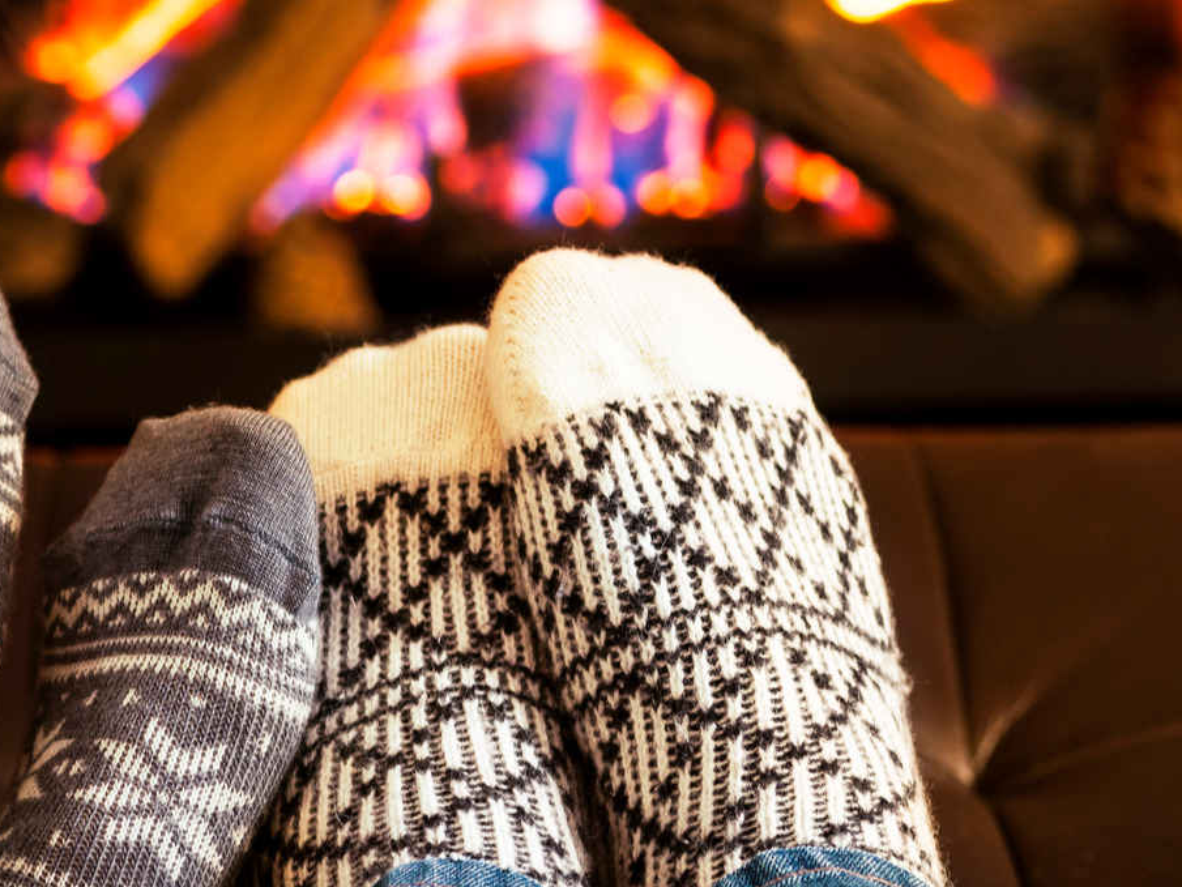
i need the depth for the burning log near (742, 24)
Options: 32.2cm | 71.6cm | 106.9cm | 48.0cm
106.9cm
